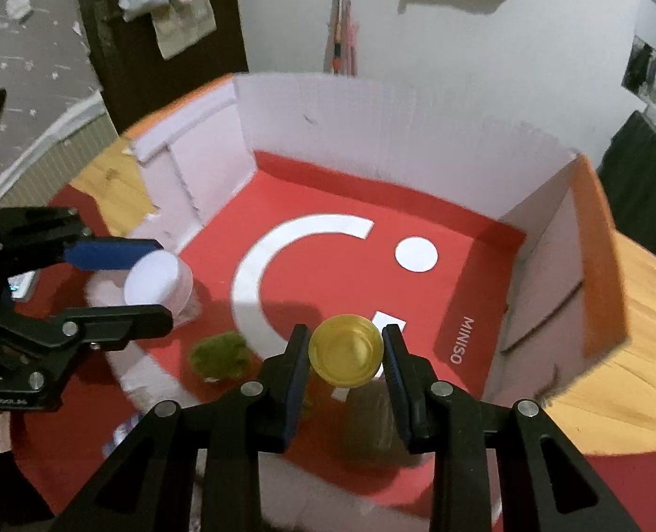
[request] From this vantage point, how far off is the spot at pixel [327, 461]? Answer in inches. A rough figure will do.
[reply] 5 in
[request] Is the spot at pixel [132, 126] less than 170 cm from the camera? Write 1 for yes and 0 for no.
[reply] 1
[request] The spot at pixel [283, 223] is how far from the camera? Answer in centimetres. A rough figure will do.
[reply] 25 cm
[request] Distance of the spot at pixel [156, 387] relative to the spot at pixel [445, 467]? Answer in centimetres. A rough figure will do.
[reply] 18 cm
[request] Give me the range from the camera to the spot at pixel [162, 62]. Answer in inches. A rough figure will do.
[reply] 37 in
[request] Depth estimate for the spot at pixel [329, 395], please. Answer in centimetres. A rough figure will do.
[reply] 16 cm
